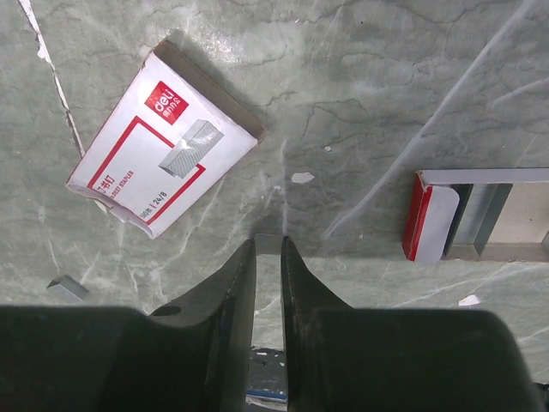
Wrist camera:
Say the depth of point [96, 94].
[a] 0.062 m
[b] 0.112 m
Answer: b
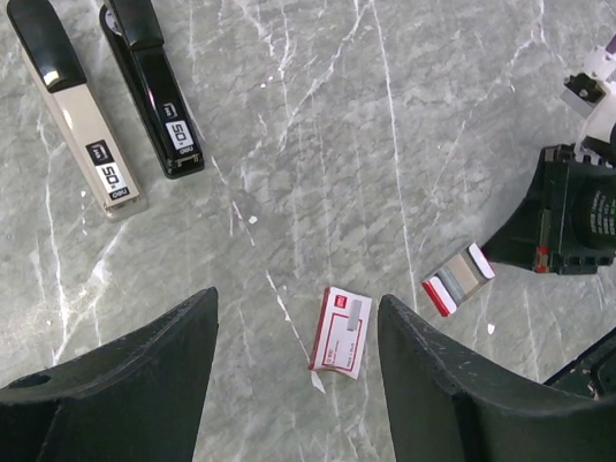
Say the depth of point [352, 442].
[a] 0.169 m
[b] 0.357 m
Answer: b
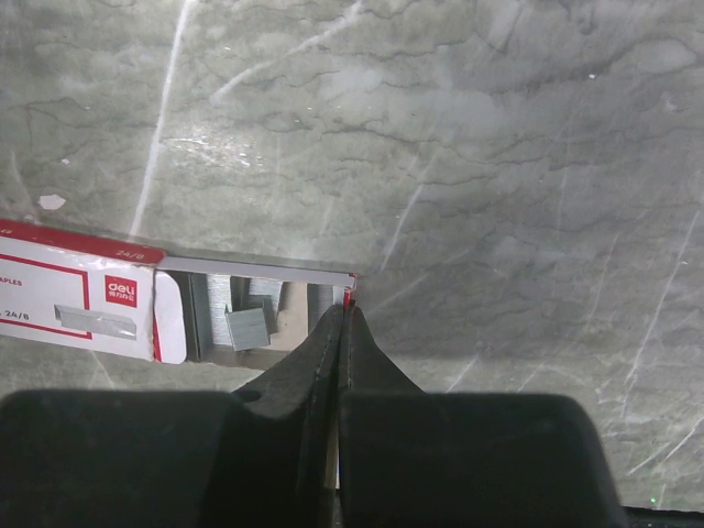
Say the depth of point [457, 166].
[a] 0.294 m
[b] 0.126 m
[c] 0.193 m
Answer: b
